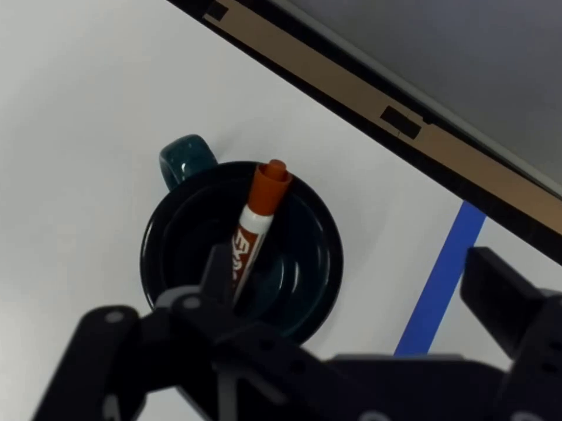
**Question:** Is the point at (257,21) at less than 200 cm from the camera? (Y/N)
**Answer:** Y

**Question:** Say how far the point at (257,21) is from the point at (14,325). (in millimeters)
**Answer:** I'd say 1130 mm.

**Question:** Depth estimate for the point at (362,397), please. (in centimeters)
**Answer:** The point at (362,397) sits about 7.4 cm away.

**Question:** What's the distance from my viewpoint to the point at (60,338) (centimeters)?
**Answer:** Around 26.8 cm.

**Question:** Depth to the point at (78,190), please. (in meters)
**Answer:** Roughly 0.289 m from the viewpoint.

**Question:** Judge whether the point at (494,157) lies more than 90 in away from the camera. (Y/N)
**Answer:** N

